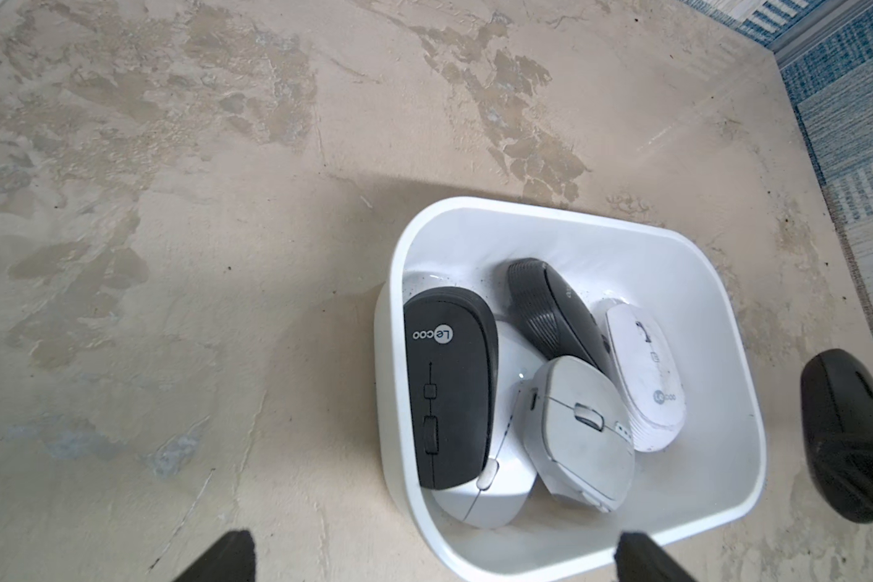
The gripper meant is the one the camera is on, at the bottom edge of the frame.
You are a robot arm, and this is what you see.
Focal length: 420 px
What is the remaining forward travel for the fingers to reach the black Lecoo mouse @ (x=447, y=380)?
101 mm
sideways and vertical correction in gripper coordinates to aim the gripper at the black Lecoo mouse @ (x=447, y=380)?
3 mm to the right, then 26 mm down
